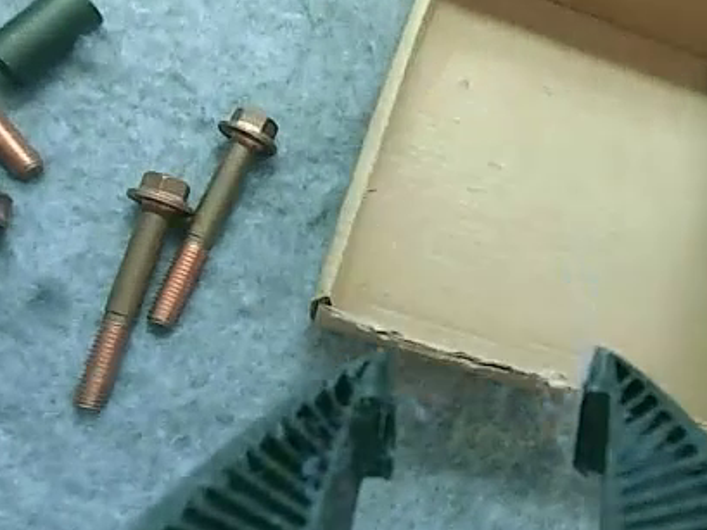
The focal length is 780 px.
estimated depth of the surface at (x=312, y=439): 107 mm.
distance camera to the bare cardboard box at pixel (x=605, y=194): 274 mm.
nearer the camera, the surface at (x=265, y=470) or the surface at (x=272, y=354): The surface at (x=265, y=470).
